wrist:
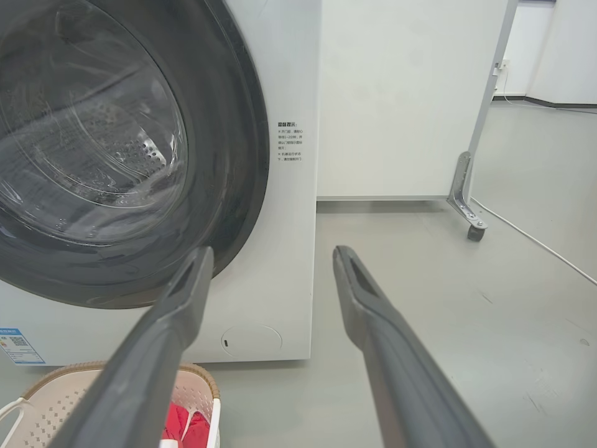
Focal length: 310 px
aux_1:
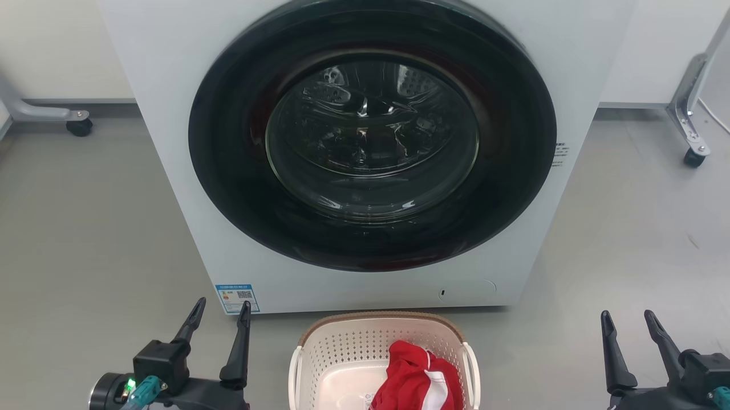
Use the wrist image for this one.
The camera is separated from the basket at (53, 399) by 419 millimeters.
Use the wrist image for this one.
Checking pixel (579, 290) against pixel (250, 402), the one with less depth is pixel (250, 402).
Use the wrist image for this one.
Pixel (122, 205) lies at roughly 425 millimeters from the camera.
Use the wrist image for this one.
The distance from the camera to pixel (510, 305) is 757 millimeters.
